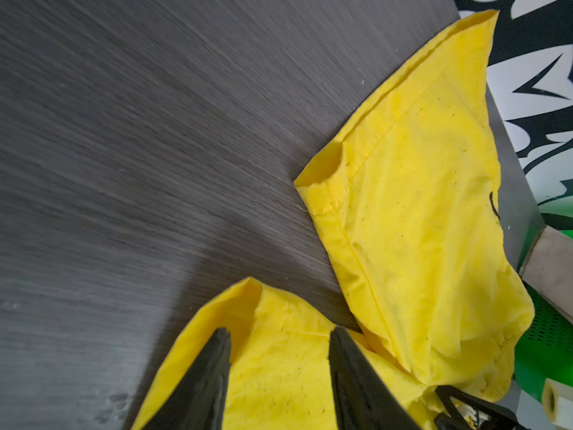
Operator: What is the Euclidean distance between the surface at <377, 339> and the surface at <364, 247>?
A) 0.154 m
B) 0.323 m
C) 0.074 m
Robot: C) 0.074 m
Operator: How much greater is the camera distance to the surface at <437, 279> than to the surface at <91, 149>?
A) 0.681 m
B) 0.088 m
C) 0.174 m
D) 0.344 m
Robot: C) 0.174 m
Operator: camera to the surface at <364, 247> distance pls
A) 0.206 m
B) 0.124 m
Robot: A) 0.206 m
Operator: Could you work out the distance between the surface at <179, 201> and the surface at <437, 279>?
A) 0.278 m
B) 0.157 m
C) 0.089 m
D) 0.050 m
Robot: A) 0.278 m
Operator: Which of the surface at <202, 150> and the surface at <377, 339> is at the front, depth-wise?
A) the surface at <202, 150>
B) the surface at <377, 339>
Robot: A) the surface at <202, 150>
Operator: Give the 3D distance separating the surface at <202, 150> and the surface at <216, 84>.
A) 0.034 m
B) 0.018 m
Robot: A) 0.034 m
